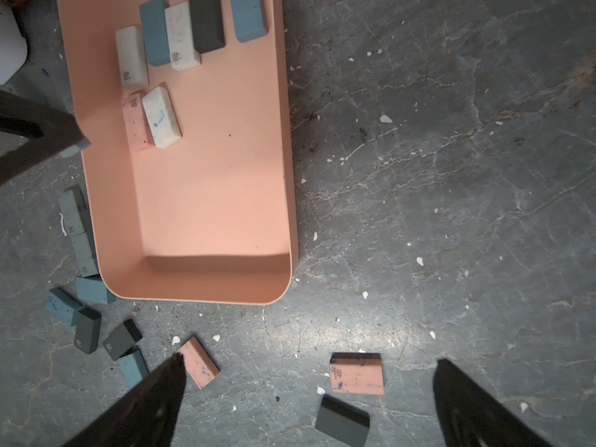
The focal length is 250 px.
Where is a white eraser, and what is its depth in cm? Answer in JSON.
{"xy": [128, 36], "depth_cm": 23.3}
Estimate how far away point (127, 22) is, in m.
0.24
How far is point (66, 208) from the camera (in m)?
0.28
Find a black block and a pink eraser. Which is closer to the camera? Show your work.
Black block: pixel (343, 421), depth ≈ 22.3 cm
Pink eraser: pixel (201, 367), depth ≈ 25.6 cm
Comparison: 22.3 < 25.6
Closer: black block
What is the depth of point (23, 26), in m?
0.28
